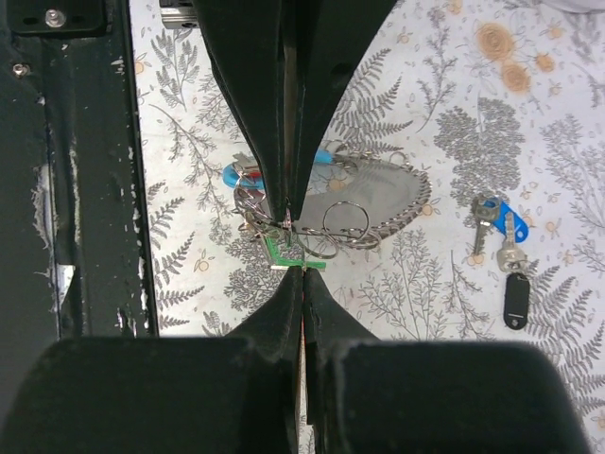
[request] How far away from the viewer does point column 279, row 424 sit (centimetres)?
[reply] 5.9 centimetres
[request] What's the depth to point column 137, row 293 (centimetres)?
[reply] 27.6 centimetres
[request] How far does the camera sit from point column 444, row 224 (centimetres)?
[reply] 31.9 centimetres
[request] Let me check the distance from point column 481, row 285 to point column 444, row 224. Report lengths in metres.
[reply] 0.060 metres
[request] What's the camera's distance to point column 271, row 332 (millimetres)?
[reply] 83 millimetres
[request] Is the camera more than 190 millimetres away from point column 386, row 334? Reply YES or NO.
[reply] YES
